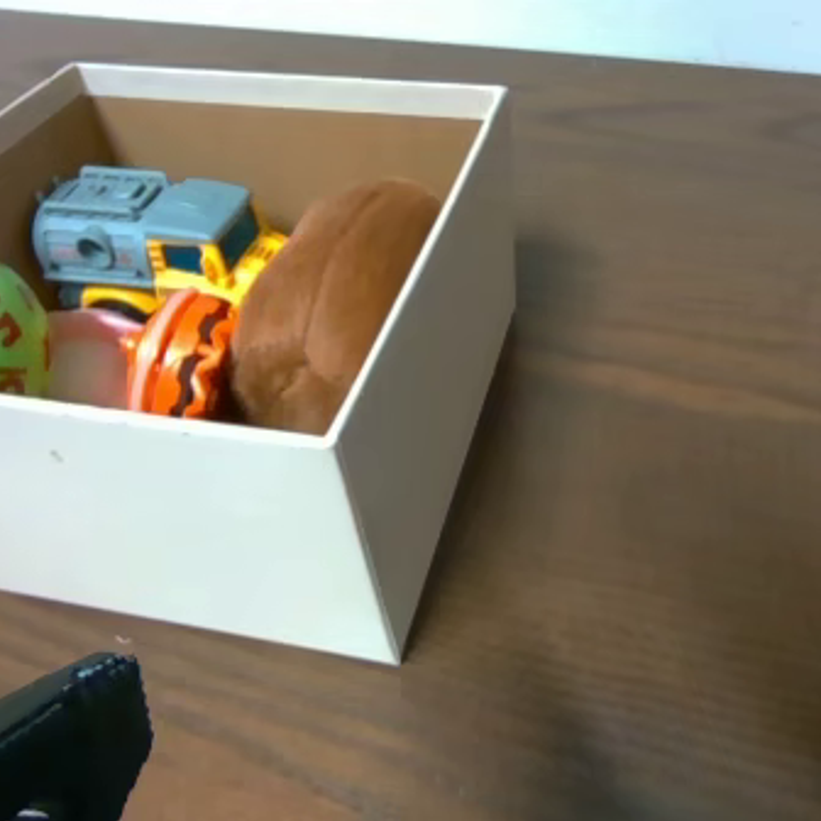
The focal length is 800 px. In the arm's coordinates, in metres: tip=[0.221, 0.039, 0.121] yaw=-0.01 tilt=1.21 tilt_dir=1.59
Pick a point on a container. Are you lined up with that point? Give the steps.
Container: at (106, 516)
Where the gripper would land if it went straight down: below the picture
Offset right in the picture ≈ -0.116 m
Offset up in the picture ≈ 0.092 m
Picture right, in the arm's axes = (cos(yaw), sin(yaw)) = (cos(-0.01), sin(-0.01)) = (1.000, -0.010)
Picture up, in the arm's axes = (-sin(yaw), cos(yaw)) = (0.010, 1.000)
Move = offset right × picture right + offset up × picture up = -0.116 × (1.000, -0.010) + 0.092 × (0.010, 1.000) = (-0.115, 0.093) m
Goal = tip + move = (0.221, 0.039) + (-0.115, 0.093) = (0.106, 0.132) m
Length of the move = √((-0.115)² + 0.093²) = 0.148 m
Lined up (within 0.02 m)? 0.148 ≥ 0.02, so no
